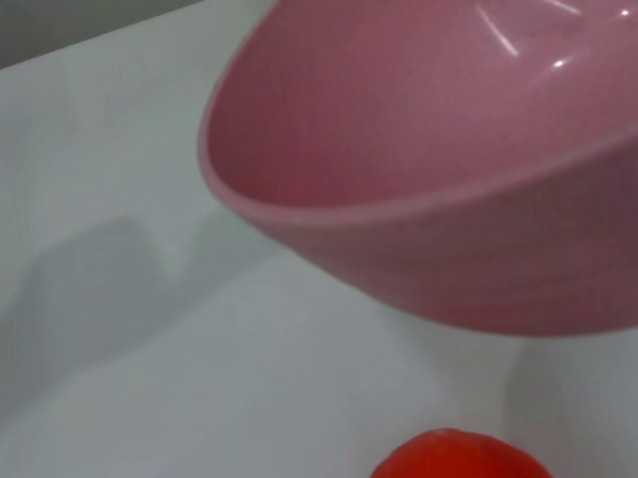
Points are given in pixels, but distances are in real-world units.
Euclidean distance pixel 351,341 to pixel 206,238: 12.5 cm
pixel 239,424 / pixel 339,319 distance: 7.4 cm
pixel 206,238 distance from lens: 38.1 cm
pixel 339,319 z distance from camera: 32.0 cm
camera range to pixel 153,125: 48.2 cm
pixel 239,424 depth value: 28.9 cm
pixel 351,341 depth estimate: 30.9 cm
